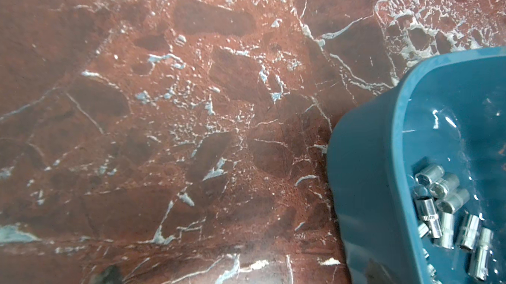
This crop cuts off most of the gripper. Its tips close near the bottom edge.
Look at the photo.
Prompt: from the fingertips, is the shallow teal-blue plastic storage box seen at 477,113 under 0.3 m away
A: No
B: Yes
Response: B

